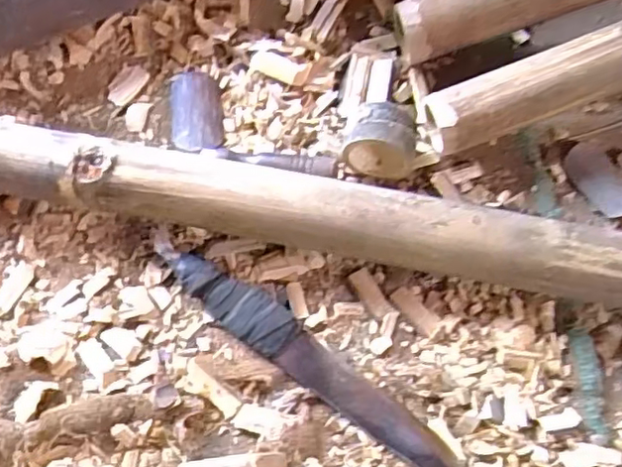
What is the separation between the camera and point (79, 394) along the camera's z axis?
0.459m

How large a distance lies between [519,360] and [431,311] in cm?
7.2

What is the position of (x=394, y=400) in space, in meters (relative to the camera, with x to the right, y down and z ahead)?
(0.061, 0.122, 0.458)

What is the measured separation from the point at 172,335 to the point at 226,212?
10.6 centimetres

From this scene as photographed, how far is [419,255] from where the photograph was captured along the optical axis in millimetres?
451

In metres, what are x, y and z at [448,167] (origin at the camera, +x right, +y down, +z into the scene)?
(0.113, -0.055, 0.520)

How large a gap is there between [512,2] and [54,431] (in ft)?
1.558

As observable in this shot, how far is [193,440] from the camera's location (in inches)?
17.88

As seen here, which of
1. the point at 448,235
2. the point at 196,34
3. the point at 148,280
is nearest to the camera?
the point at 448,235

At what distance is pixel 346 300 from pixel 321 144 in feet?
0.436

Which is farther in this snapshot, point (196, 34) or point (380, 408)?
point (196, 34)

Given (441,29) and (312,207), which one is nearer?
(312,207)

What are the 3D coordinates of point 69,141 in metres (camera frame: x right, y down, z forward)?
(-0.176, -0.067, 0.455)

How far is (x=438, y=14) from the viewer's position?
50.8 centimetres

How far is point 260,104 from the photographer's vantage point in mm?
531

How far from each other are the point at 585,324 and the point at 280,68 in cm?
32.0

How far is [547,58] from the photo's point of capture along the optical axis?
48.6 cm

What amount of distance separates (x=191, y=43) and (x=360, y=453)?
368mm

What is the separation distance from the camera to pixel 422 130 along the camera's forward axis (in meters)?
0.528

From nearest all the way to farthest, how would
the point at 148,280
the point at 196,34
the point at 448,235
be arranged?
the point at 448,235 → the point at 148,280 → the point at 196,34

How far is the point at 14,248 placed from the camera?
49.2 centimetres

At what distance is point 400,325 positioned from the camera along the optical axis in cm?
47.7

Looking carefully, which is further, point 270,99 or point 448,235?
point 270,99
